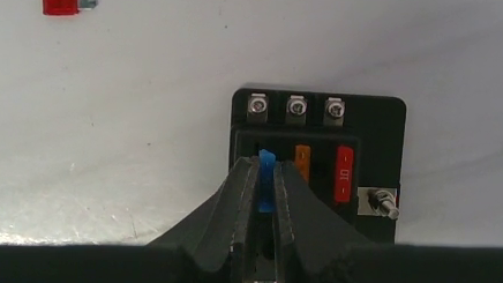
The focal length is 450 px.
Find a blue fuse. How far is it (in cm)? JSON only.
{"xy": [267, 157], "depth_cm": 14.5}
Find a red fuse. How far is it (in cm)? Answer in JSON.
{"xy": [344, 164], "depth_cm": 17.6}
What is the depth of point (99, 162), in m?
0.185
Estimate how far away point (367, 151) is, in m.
0.192
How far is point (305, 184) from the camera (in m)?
0.117
